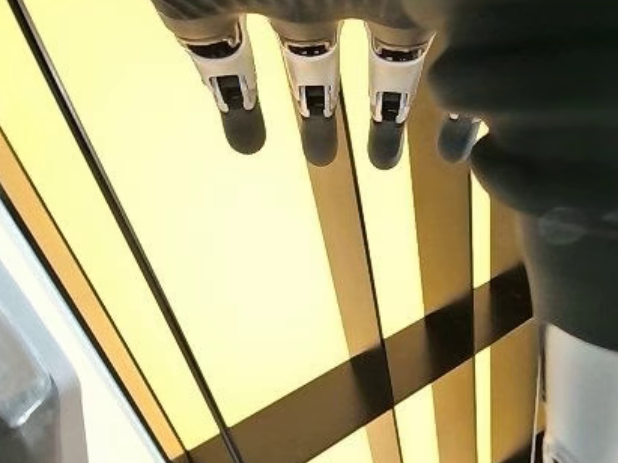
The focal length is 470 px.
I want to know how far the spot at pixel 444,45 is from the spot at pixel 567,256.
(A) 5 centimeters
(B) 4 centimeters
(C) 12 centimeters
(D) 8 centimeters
B
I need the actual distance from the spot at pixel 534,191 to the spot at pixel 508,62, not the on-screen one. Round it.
2 centimeters
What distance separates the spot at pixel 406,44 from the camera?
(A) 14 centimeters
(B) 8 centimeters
A
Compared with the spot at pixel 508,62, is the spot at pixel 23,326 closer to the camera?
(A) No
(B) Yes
A
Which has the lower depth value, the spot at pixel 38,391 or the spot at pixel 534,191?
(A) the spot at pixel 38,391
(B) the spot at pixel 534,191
B
